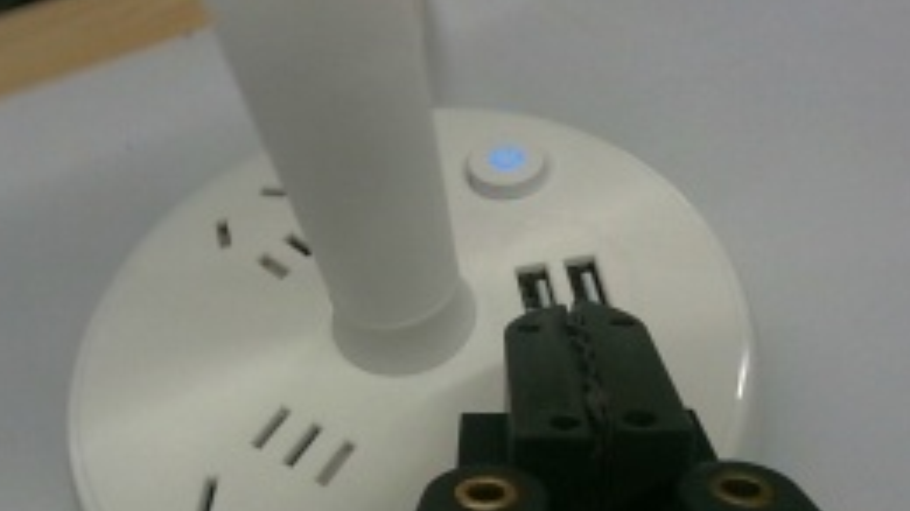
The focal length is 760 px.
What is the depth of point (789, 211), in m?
0.178
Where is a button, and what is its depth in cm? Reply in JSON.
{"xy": [505, 162], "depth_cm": 14.8}
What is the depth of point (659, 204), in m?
0.141
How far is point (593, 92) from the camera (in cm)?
20.9
